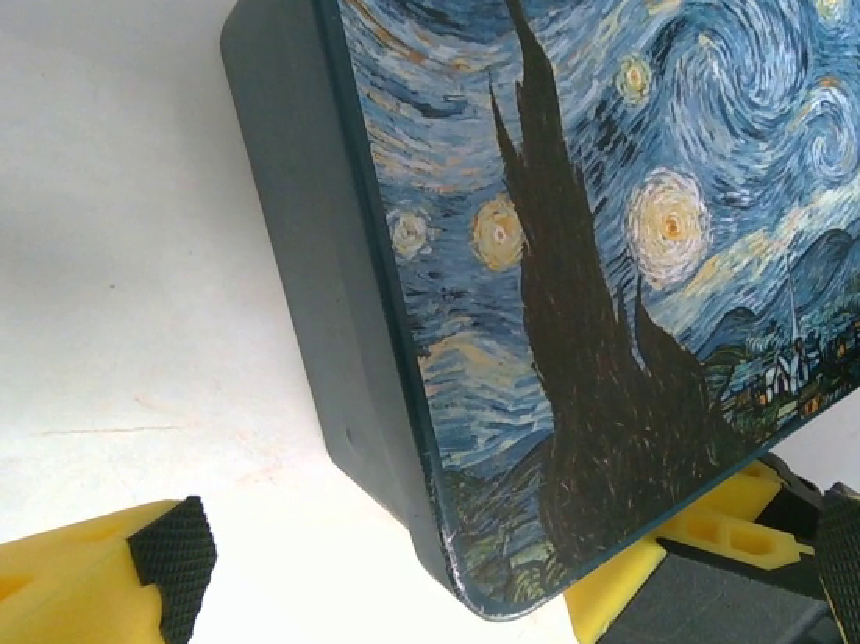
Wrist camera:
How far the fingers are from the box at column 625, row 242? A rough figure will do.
About 0.06 meters from the box at column 625, row 242.
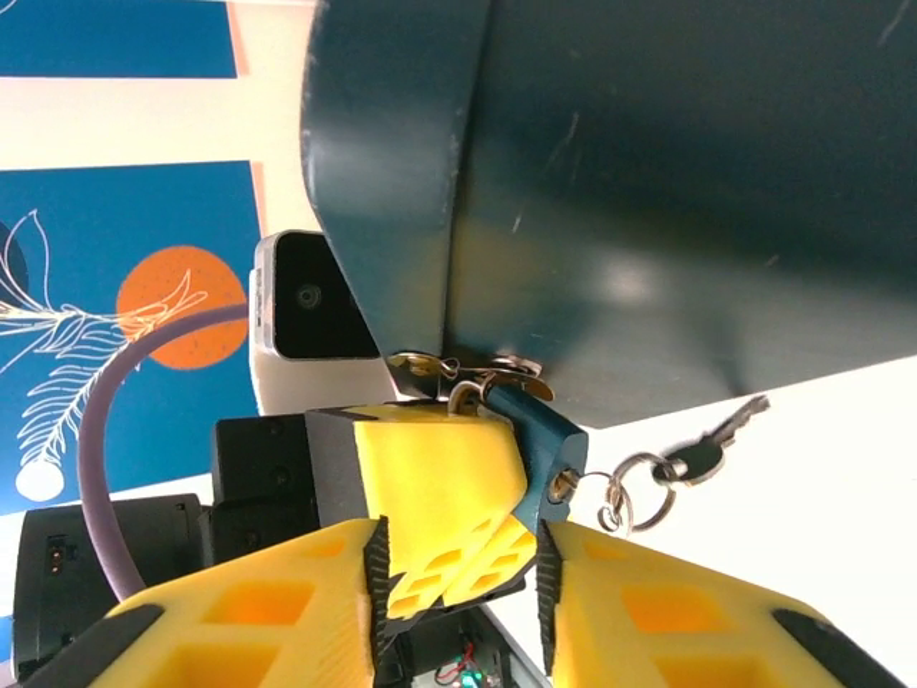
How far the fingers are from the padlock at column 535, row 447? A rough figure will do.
About 0.03 meters from the padlock at column 535, row 447.
